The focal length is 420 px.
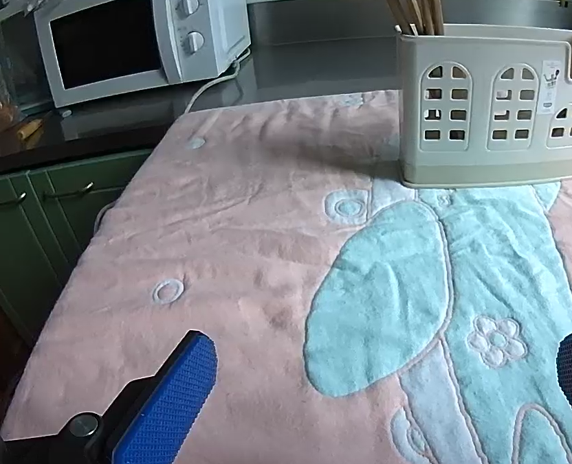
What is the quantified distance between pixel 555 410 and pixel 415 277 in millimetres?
135

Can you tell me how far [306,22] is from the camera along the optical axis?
1022mm

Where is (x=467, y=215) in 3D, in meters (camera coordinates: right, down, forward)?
(0.151, -0.013, 0.330)

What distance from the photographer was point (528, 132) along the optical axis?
1.072 feet

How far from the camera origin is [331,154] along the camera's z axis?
1.491ft

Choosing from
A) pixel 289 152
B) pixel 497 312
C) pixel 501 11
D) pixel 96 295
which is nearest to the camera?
pixel 497 312

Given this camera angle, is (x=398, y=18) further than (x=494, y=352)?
Yes

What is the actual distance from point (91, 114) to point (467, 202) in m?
0.775

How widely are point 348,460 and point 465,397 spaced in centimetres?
7.5

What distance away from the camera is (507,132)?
1.082 feet

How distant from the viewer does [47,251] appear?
0.874 m

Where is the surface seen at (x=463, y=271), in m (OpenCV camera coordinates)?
(0.125, 0.029, 0.282)

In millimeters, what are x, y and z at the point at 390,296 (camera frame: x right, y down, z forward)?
(69, 44, 278)

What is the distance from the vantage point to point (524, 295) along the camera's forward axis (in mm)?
253

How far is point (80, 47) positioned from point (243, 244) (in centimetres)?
72.7

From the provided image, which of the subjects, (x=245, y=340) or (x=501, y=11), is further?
(x=501, y=11)

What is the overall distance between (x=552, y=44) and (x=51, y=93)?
97.7cm

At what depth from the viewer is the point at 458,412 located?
20.1 cm

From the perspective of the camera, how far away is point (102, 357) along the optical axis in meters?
0.272

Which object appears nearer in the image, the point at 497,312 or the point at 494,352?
the point at 494,352

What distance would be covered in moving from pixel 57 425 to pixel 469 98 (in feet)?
1.306

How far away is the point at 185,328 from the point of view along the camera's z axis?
0.930ft

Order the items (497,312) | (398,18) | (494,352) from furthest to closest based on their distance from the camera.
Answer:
(398,18)
(497,312)
(494,352)
